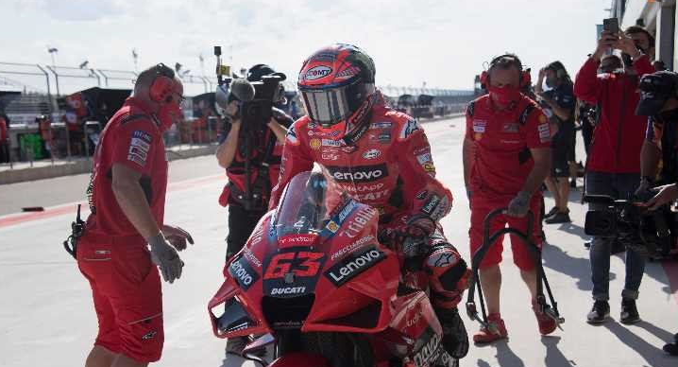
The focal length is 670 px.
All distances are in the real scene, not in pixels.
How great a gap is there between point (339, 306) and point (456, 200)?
951 centimetres

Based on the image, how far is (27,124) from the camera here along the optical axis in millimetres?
21842

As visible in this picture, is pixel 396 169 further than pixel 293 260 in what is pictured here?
Yes

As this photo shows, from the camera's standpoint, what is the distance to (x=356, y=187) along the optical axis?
3.58m

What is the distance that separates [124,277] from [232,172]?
1955 millimetres

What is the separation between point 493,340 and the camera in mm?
4967

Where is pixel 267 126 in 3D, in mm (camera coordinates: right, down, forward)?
(-566, -454, 5356)

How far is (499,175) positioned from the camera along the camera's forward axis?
4991 mm

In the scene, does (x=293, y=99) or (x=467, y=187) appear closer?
(x=467, y=187)

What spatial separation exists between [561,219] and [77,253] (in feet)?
24.2

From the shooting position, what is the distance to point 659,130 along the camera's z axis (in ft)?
15.0

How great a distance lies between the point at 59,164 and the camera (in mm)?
19167

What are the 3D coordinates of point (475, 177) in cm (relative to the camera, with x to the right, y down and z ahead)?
(104, -5, 516)

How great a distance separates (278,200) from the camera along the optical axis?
319 cm

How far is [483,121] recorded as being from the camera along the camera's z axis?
497 cm

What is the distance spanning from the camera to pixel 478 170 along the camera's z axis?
16.8 feet

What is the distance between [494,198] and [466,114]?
0.68m

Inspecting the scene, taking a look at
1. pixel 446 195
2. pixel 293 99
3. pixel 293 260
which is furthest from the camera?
pixel 293 99

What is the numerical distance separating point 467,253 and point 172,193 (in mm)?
8142

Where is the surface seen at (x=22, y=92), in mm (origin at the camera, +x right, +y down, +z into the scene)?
(-9753, -2806, 20764)

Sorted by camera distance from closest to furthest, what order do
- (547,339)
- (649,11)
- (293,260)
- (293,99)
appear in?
(293,260), (547,339), (649,11), (293,99)

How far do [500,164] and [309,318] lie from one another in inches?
118

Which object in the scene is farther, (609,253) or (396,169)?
(609,253)
